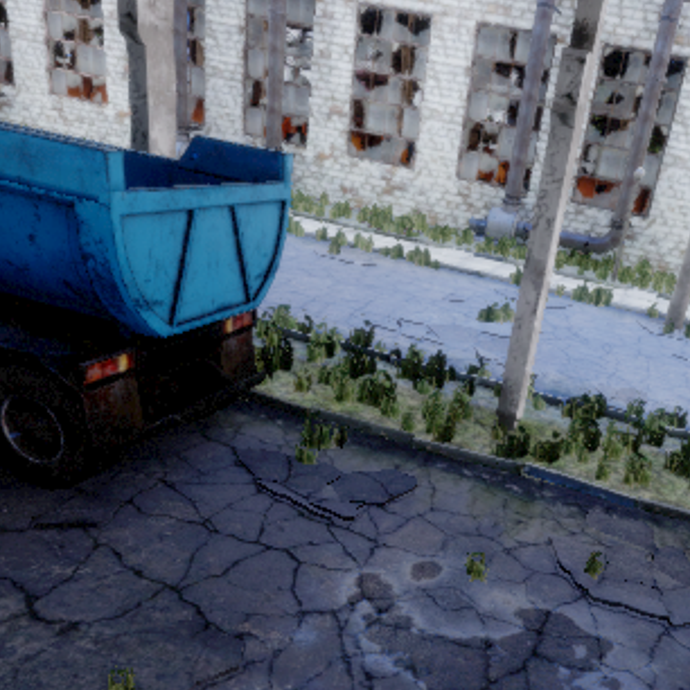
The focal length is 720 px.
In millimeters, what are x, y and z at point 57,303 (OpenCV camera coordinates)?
(-2685, -305, 7892)

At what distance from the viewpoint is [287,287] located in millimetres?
16818

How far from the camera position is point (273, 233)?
880cm

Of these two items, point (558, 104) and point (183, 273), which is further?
point (558, 104)

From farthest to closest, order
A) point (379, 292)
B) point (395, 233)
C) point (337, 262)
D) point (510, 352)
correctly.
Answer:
point (395, 233) → point (337, 262) → point (379, 292) → point (510, 352)

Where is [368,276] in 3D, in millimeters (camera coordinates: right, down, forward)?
(728, -1602, 18982)

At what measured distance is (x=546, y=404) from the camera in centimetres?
1148

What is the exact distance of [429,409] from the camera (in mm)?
9928

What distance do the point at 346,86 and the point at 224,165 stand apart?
22.1 metres

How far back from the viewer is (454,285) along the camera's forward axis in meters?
19.3

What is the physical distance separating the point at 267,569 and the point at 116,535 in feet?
4.77

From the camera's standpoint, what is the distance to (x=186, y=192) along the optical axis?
723 centimetres

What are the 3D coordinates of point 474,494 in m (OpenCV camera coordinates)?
(1.54, 1.78, 8.29)

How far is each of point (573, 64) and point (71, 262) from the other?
5915 mm

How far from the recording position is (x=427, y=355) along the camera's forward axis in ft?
43.7

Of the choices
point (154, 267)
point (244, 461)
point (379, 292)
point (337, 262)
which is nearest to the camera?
point (154, 267)

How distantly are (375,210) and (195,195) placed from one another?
21.7 metres

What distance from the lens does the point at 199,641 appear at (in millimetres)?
5611

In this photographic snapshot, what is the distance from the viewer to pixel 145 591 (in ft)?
20.4

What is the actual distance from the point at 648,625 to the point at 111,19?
33.1m

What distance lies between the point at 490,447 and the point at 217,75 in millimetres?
26268
